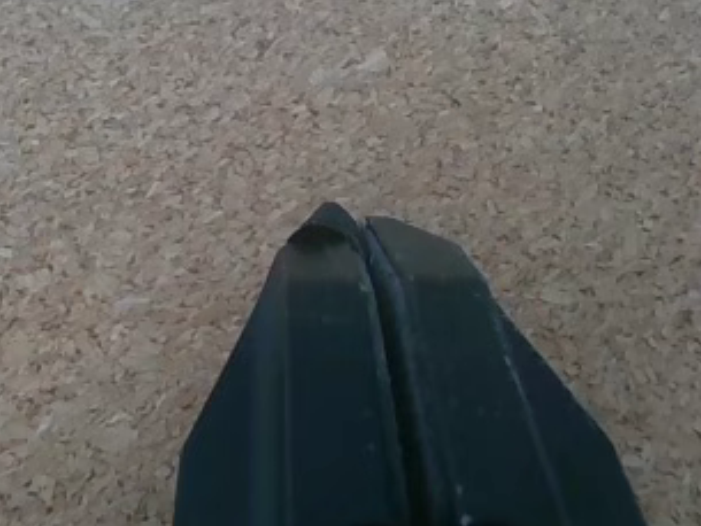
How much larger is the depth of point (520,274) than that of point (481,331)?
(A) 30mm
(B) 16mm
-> (A)
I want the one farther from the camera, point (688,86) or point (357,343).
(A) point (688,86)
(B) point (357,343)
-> (A)
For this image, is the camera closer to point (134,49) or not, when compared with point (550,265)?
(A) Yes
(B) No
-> (B)
